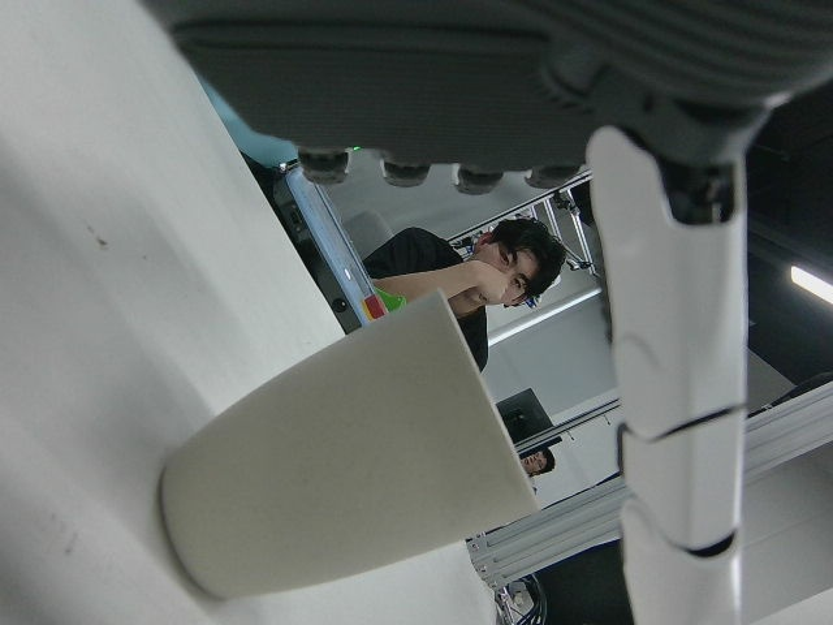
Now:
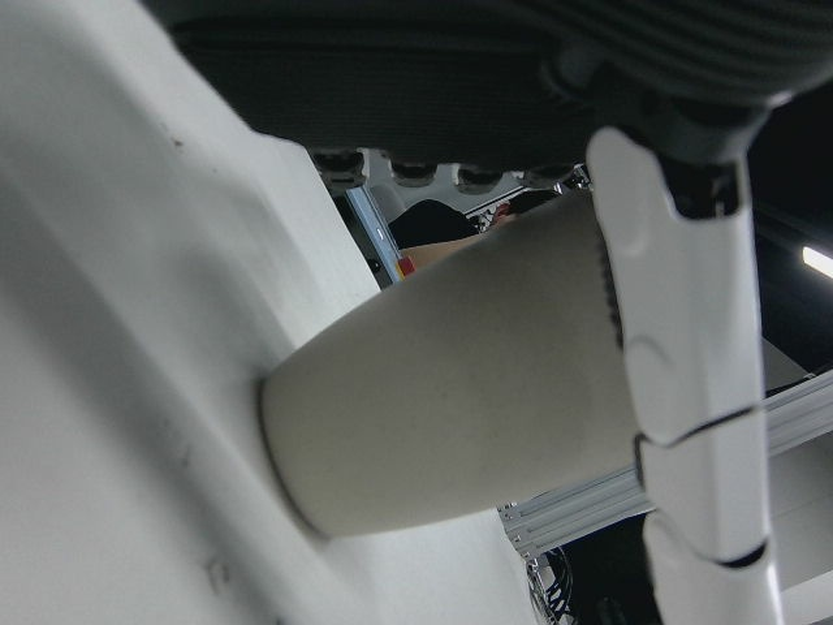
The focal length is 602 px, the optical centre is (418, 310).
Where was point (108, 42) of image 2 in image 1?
[36, 161]
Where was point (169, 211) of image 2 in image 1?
[83, 312]
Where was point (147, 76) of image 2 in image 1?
[76, 182]
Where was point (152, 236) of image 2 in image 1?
[61, 342]
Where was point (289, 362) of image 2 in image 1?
[185, 445]
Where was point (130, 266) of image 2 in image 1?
[32, 377]
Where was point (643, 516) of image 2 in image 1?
[619, 542]
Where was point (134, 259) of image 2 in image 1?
[37, 369]
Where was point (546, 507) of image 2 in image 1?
[512, 537]
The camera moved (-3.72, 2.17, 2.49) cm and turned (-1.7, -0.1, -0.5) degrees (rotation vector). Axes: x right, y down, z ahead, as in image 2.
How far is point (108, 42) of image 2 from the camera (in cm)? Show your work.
Same point in image 1: (36, 161)
Lens distortion: small
With the camera's turn undone = (36, 161) rotated by (1.7, 0.1, 0.5) degrees = (36, 139)
Disparity in y = 139 - 42 = 97 px
Pixels from centre = 139 - 310 = -171 px
Depth = (focal length * move down - pixels from centre * move ahead) / disparity = (602 * 2.17 - (-171) * 2.49) / 97 = (1306.34 - (-425.79)) / 97 = 1732.13 / 97 = 17.9 cm
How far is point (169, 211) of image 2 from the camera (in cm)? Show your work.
Same point in image 1: (83, 312)
Lens distortion: small
With the camera's turn undone = (83, 312) rotated by (1.7, 0.1, 0.5) degrees = (84, 291)
Disparity in x = 84 - 169 = -85 px
Pixels from centre = 84 - 418 = -334 px
Depth = (focal length * move right - pixels from centre * move ahead) / disparity = (602 * (-3.72) - (-334) * 2.49) / (-85) = (-2239.44 - (-831.66)) / (-85) = -1407.78 / (-85) = 16.6 cm
